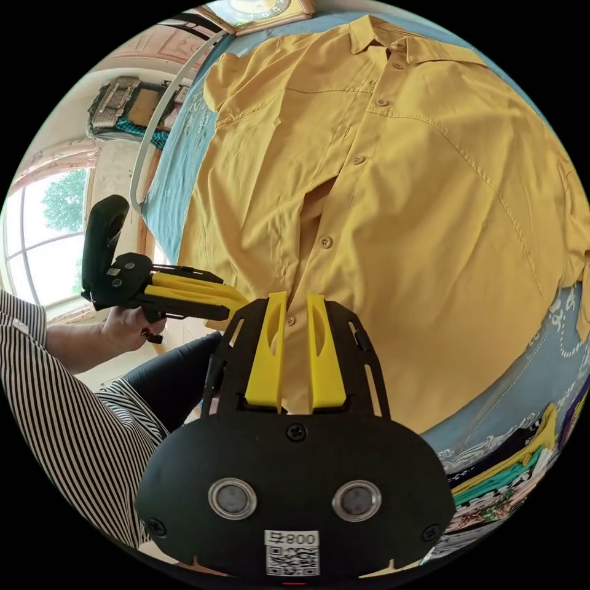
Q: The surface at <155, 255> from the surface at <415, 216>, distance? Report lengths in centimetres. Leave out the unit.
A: 299.3
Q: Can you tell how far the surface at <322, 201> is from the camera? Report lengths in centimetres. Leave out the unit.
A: 16.4
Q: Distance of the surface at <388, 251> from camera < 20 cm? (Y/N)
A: Y.
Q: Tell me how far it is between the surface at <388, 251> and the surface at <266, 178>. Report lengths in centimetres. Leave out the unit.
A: 17.8
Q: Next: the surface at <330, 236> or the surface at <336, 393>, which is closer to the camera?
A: surface at <336, 393>
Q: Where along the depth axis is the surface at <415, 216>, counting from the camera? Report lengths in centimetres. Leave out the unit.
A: 12.1
